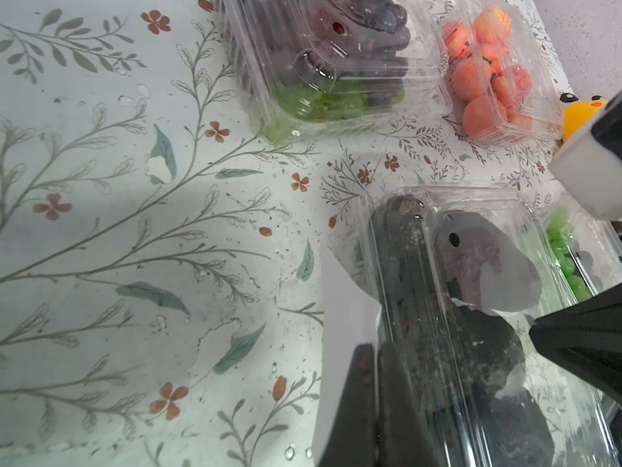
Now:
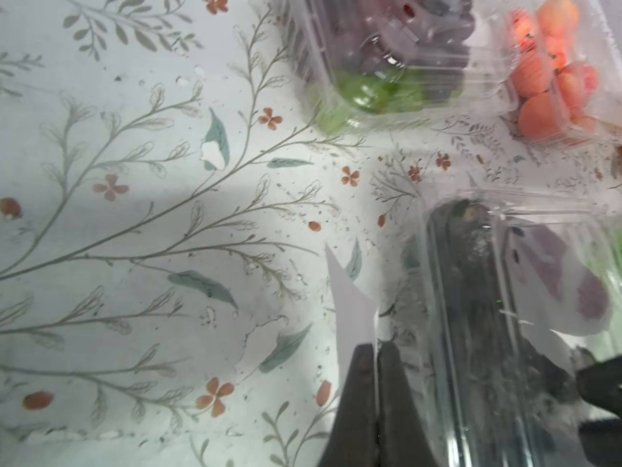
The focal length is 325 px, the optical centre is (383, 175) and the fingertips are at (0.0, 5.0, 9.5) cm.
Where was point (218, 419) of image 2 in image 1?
[173, 421]
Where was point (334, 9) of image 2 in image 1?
[269, 27]
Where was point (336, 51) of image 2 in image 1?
[273, 67]
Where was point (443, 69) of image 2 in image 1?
[382, 78]
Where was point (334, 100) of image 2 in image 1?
[275, 112]
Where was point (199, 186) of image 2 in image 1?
[145, 200]
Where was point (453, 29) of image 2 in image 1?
[389, 41]
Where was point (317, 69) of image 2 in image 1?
[257, 84]
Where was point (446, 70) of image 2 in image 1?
[385, 79]
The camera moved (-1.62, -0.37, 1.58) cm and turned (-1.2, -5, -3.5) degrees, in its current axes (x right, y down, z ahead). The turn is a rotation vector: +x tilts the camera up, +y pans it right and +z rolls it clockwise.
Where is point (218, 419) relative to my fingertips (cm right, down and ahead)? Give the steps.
Same point in image 1: (173, 421)
Lens distortion: small
Without the rotation = (173, 421) rotated by (1.2, 5, 3.5) degrees = (201, 387)
Shift in y = 387 - 419 = -32 px
Pixels from centre = 387 - 175 = 212 px
Depth = (focal length × move down - pixels from centre × move ahead) / shift = (325 × (-0.37) - 212 × 1.58) / (-32) = (-120.25 - 334.96) / (-32) = -455.21 / (-32) = 14.2 cm
Right of the camera ≈ -7.2 cm
Down from the camera ≈ 10.0 cm
From the fingertips = (right, down, depth) - fingertips = (-7.2, 10.0, 14.2) - (0.0, 5.0, 9.5) = (-7.2, 5.0, 4.7) cm
Between the fingers? no
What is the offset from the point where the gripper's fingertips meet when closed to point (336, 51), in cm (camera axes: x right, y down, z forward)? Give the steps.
Same point in image 1: (273, 67)
Lens distortion: small
Without the rotation = (273, 67) rotated by (1.2, 5, 3.5) degrees = (310, 57)
Shift in x = 310 - 336 = -26 px
Pixels from centre = 310 - 383 = -73 px
Depth = (focal length × move right - pixels from centre × move ahead) / shift = (325 × (-1.62) - (-73) × 1.58) / (-26) = (-526.5 - (-115.34)) / (-26) = -411.16 / (-26) = 15.8 cm
Right of the camera ≈ -2.3 cm
Down from the camera ≈ -5.6 cm
From the fingertips = (right, down, depth) - fingertips = (-2.3, -5.6, 15.8) - (0.0, 5.0, 9.5) = (-2.3, -10.6, 6.3) cm
Between the fingers? no
